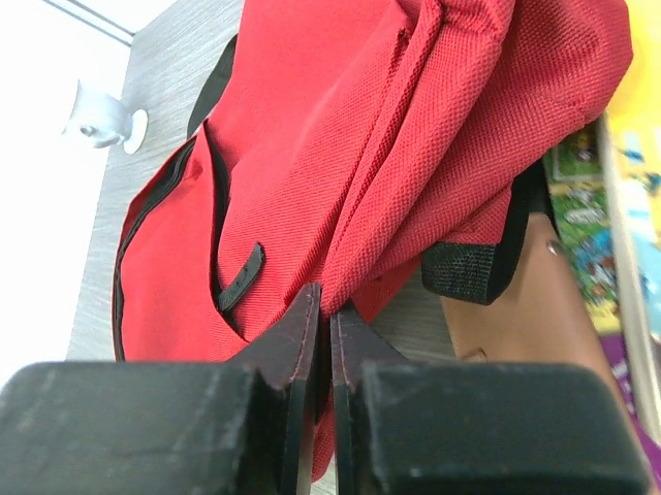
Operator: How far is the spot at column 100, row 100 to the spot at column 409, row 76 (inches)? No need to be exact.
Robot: 20 inches
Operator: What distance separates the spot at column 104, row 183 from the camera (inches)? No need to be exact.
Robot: 25 inches
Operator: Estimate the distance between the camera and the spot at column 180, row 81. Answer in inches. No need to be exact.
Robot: 20 inches
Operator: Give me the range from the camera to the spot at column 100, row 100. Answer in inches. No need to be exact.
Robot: 20 inches
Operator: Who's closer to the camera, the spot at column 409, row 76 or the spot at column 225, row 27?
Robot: the spot at column 409, row 76
